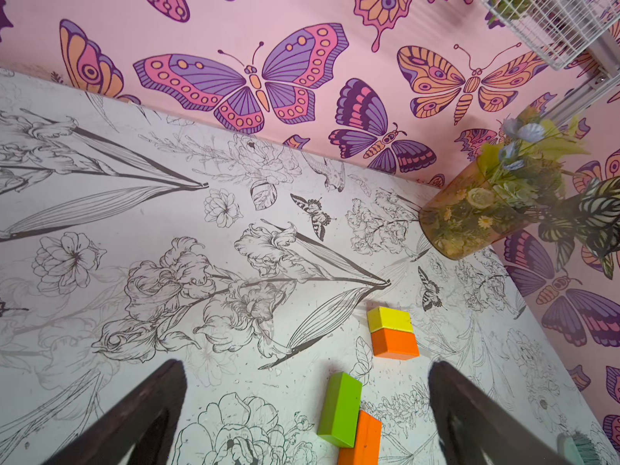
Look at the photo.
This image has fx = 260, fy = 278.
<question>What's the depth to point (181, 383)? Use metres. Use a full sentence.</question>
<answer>Along the camera's viewing axis, point (181, 383) is 0.096 m out.</answer>
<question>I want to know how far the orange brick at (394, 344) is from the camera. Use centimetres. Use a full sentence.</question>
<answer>From where the picture was taken, the orange brick at (394, 344) is about 36.4 cm away.</answer>
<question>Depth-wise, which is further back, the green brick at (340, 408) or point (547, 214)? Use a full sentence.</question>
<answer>Between the green brick at (340, 408) and point (547, 214), the greater distance from the camera belongs to point (547, 214).</answer>
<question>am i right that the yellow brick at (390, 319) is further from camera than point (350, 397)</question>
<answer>Yes</answer>
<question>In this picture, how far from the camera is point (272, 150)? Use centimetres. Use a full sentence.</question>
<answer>Point (272, 150) has a depth from the camera of 50.4 cm.</answer>
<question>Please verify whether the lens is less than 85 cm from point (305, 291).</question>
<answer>Yes</answer>
